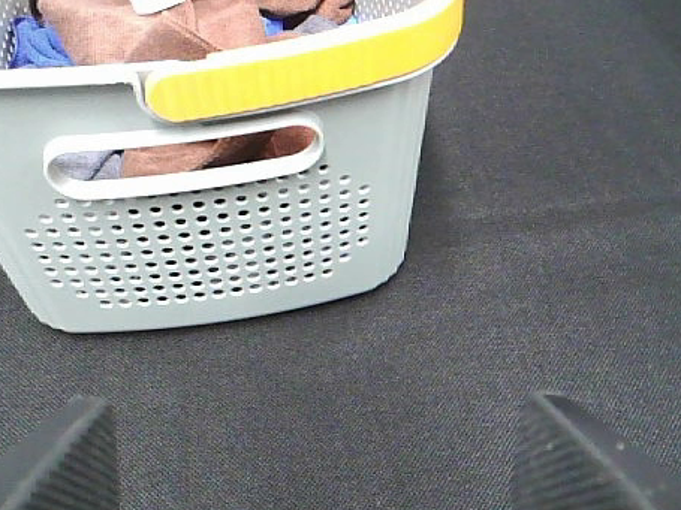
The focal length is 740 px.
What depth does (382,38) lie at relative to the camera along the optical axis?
294 millimetres

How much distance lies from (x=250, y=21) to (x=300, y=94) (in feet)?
0.692

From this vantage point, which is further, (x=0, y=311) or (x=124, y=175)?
(x=0, y=311)

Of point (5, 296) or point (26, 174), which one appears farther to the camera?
point (5, 296)

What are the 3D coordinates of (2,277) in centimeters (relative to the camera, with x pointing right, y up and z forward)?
(-21.1, -1.4, 45.7)

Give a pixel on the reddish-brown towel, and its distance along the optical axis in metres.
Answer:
(198, 5), 0.494 metres

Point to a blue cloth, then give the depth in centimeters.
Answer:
(39, 41), 48.1 centimeters

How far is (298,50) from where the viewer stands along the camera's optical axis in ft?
0.936

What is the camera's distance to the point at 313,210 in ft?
1.206

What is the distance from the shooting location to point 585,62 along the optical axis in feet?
1.961

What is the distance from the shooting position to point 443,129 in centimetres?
54.6

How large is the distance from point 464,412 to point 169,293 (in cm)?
17.0

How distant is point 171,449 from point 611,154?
14.03 inches

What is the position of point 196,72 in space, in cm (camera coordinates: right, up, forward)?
(-5.4, 6.9, 27.8)

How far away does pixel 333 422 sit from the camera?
15.40 inches

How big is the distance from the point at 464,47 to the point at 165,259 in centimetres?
35.2

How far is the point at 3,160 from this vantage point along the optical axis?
0.310m

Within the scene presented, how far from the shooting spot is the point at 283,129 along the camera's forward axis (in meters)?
0.352

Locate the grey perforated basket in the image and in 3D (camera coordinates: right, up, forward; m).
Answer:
[213, 228], at (-0.063, 0.013, 0.361)
